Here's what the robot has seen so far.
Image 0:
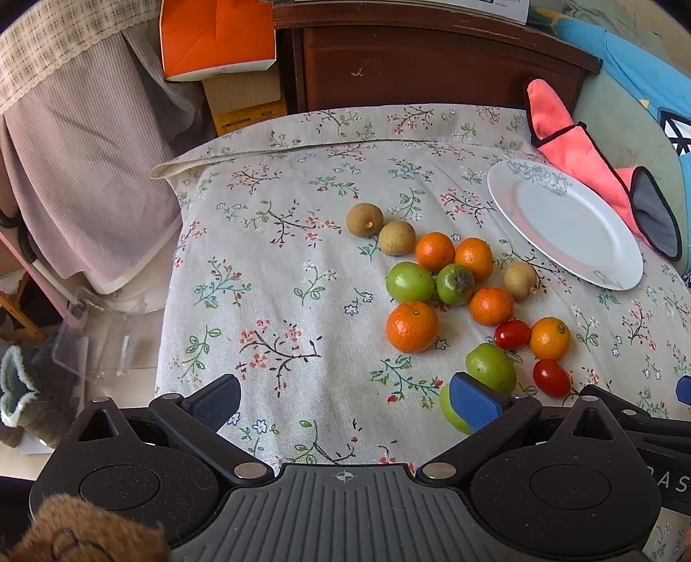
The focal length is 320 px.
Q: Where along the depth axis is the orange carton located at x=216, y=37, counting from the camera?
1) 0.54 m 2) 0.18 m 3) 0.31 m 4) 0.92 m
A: 3
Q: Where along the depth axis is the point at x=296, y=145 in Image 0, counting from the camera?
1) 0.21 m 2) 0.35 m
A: 2
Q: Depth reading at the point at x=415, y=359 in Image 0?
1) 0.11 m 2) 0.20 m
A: 2
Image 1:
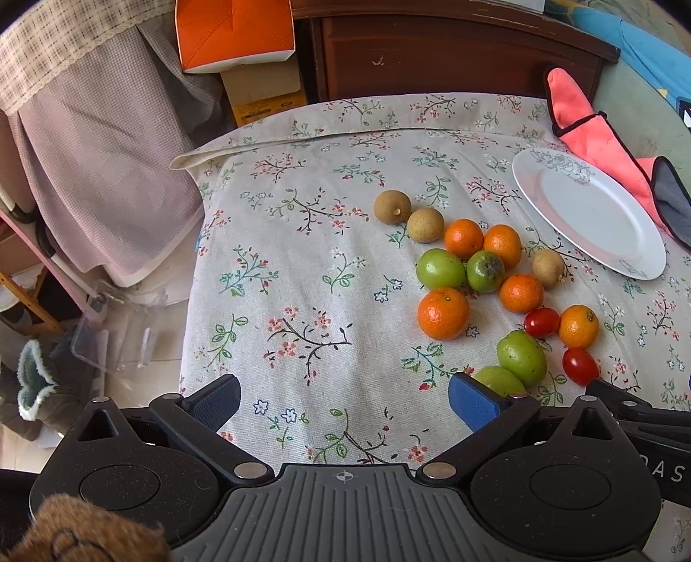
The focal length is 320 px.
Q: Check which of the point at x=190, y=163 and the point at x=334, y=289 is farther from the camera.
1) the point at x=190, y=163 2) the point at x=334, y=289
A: 1
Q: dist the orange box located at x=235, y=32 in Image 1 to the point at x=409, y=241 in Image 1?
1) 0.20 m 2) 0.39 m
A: 2
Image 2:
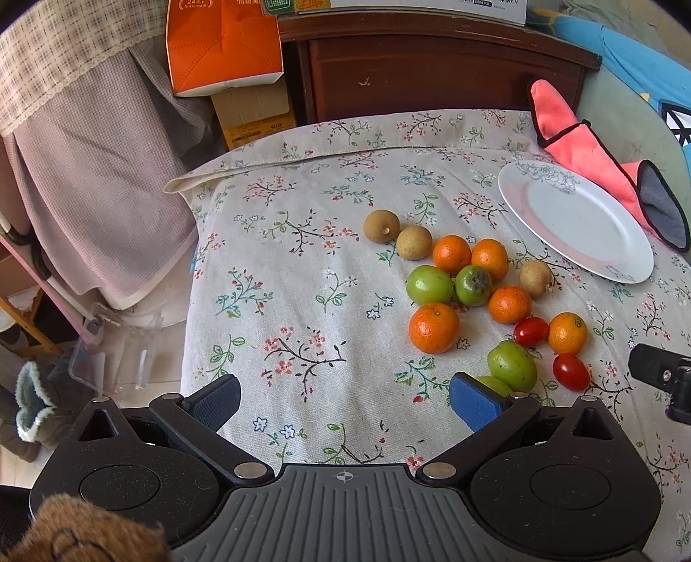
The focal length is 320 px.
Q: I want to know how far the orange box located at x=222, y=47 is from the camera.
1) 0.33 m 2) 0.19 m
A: 1
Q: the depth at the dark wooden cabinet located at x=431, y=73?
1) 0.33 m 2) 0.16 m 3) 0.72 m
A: 1
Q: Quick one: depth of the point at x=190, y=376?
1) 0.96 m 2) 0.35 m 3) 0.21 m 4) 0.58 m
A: 3
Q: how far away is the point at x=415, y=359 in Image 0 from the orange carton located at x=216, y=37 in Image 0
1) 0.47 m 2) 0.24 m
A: 1
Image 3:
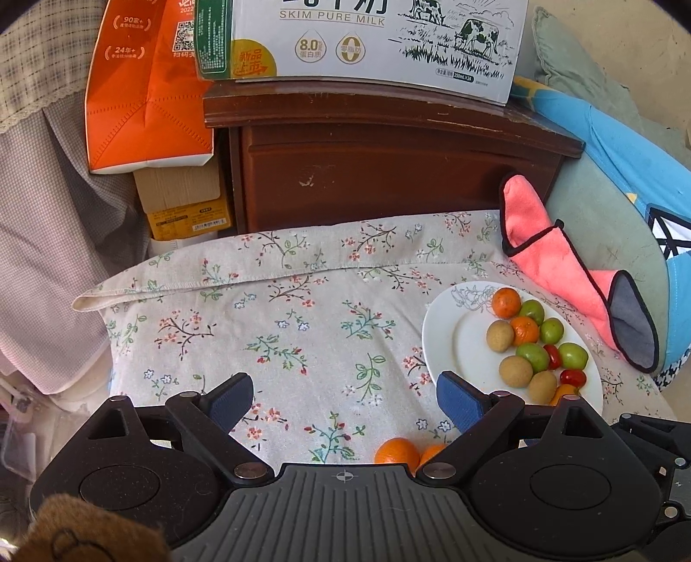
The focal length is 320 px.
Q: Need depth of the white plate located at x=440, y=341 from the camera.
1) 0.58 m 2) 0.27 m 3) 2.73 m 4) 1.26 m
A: 2
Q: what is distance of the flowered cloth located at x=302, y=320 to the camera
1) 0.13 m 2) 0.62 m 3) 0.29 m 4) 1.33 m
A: 3
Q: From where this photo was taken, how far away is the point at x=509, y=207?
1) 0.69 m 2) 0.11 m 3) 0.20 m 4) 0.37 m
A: 4
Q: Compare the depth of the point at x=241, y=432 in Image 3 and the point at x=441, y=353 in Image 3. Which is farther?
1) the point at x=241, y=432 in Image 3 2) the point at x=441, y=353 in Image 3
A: 2
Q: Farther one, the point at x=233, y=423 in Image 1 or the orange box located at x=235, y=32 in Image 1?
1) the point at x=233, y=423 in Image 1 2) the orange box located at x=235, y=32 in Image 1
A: 2
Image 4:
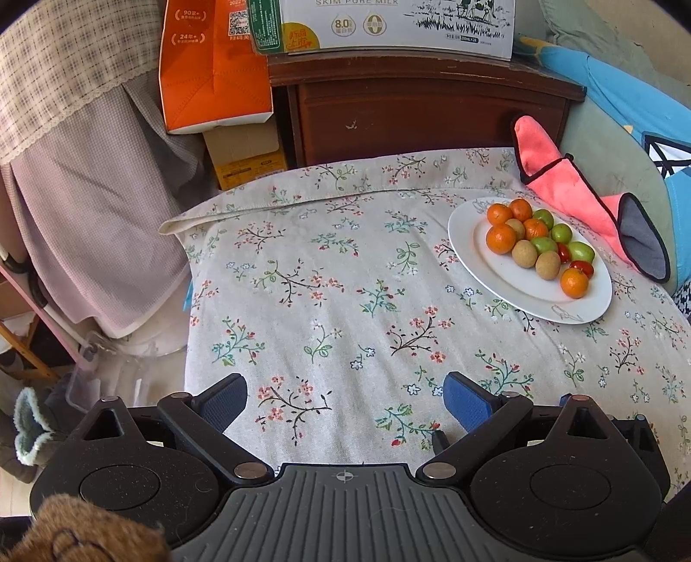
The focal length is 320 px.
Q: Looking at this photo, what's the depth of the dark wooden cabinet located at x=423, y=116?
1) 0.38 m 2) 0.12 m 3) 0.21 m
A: 1
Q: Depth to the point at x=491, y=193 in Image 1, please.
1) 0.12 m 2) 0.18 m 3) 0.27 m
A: 3
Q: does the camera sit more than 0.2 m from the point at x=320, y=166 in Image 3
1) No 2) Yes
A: 2
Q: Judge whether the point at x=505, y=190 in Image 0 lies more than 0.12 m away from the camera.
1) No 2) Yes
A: 2
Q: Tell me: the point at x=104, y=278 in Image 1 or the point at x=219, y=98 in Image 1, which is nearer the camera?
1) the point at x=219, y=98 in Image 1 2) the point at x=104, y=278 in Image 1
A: 1
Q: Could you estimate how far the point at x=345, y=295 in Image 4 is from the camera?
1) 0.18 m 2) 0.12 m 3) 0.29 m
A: 3
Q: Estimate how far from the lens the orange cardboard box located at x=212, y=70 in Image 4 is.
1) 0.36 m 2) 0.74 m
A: 1
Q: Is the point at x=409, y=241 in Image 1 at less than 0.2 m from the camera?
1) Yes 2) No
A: 2
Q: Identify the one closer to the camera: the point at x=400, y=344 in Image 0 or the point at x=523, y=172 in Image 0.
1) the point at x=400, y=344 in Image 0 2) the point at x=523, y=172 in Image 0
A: 1
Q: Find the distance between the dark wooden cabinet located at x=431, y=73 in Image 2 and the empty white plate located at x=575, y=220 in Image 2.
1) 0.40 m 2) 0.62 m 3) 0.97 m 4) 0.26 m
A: 4
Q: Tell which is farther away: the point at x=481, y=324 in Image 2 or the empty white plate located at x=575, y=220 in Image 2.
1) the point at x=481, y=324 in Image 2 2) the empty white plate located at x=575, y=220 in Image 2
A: 2
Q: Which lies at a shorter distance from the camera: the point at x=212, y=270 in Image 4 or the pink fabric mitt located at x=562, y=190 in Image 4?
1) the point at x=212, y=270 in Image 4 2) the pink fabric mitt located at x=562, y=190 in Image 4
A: 1
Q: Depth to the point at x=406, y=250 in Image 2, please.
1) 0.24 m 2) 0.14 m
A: 1
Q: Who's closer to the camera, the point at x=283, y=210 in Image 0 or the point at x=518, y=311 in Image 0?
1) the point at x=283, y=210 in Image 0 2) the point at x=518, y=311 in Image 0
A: 2
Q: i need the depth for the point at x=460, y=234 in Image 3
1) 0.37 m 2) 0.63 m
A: 1
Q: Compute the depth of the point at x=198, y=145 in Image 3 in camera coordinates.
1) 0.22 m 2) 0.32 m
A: 2
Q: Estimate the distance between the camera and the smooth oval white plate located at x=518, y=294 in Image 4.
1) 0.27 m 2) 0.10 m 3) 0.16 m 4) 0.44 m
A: 1
